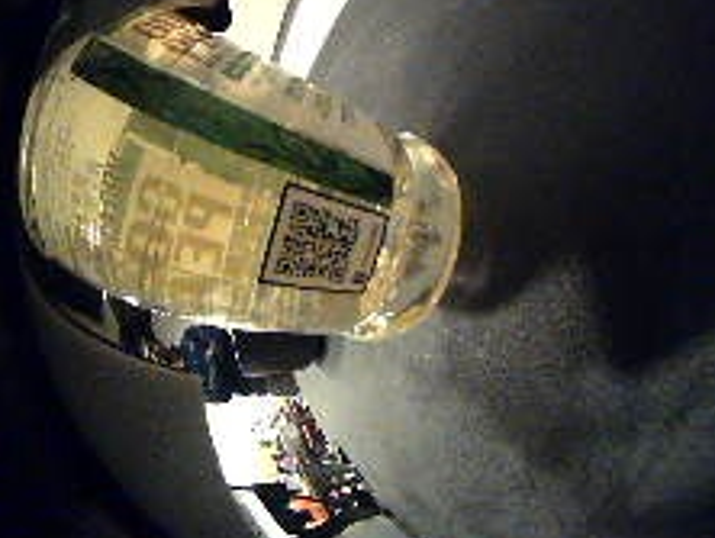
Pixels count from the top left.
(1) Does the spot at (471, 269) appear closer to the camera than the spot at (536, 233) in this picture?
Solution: no
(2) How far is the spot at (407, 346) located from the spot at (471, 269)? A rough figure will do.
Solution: Looks like 61mm.
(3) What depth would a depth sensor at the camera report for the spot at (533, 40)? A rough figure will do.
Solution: Close to 43mm.
